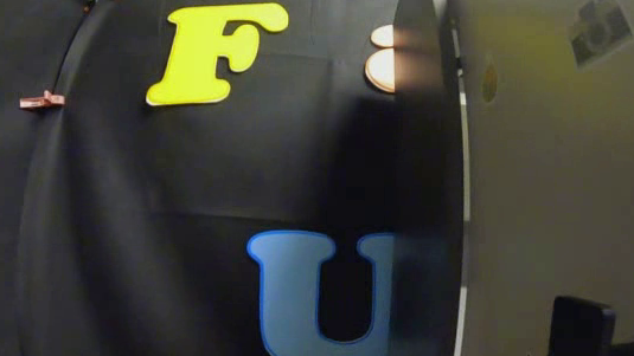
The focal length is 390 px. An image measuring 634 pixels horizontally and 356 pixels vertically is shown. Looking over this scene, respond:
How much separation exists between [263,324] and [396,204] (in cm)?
34.2

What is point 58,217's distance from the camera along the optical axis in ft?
2.113

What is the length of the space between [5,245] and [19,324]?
0.589 feet

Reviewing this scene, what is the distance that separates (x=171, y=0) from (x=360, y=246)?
85.2cm

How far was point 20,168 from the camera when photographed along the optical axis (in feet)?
1.957

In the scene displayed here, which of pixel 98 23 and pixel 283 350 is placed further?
pixel 98 23

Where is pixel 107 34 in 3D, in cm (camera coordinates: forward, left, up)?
(79.4, 51.7, 44.6)

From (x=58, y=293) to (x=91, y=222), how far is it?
179 mm

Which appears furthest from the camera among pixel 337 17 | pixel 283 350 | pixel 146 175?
pixel 337 17

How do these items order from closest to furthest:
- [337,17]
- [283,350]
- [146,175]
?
[283,350] < [146,175] < [337,17]

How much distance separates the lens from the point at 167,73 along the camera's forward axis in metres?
0.778

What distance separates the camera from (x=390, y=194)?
0.679m

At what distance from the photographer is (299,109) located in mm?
747

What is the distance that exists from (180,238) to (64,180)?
0.303m

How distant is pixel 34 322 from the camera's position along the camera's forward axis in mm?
551

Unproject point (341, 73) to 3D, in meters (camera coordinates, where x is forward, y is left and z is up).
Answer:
(0.763, -0.049, 0.249)

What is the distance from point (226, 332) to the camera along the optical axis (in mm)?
627

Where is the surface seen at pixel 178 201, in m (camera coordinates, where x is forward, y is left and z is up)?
(0.694, 0.266, -0.043)

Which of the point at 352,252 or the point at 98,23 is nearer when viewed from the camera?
the point at 352,252

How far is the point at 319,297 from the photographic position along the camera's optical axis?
2.079ft

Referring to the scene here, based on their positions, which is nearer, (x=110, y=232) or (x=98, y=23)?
(x=110, y=232)

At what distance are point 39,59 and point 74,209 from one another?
0.404 metres

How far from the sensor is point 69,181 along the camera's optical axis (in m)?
0.672
